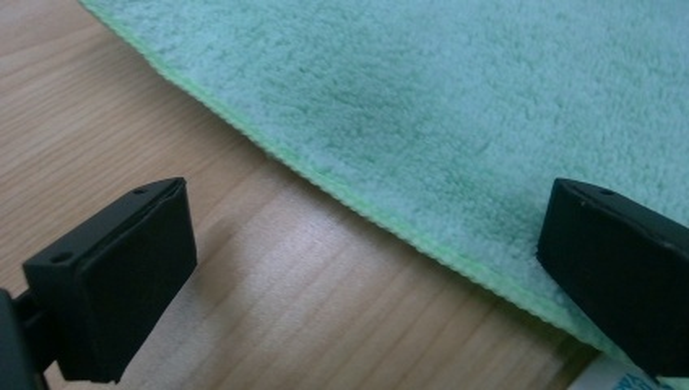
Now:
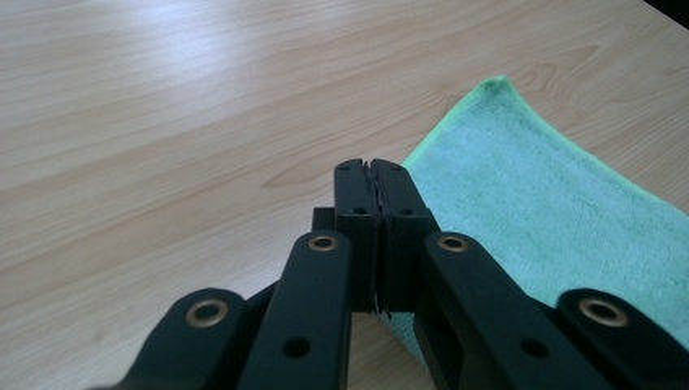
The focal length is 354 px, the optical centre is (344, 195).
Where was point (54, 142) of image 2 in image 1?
out of view
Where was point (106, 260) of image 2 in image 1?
out of view
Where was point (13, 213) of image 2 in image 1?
out of view
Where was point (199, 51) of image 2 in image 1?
out of view
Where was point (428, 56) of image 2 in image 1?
out of view
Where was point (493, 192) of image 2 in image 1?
out of view
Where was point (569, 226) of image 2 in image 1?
out of view
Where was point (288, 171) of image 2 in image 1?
out of view
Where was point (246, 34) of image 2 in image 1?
out of view
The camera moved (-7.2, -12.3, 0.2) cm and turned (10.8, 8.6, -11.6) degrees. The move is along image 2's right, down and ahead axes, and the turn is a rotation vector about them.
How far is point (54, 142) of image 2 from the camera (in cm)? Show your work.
In image 1: out of view, so can't triangulate
Depth ≈ 16.0 cm
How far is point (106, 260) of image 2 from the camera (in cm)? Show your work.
In image 1: out of view, so can't triangulate
Depth ≈ 13.8 cm
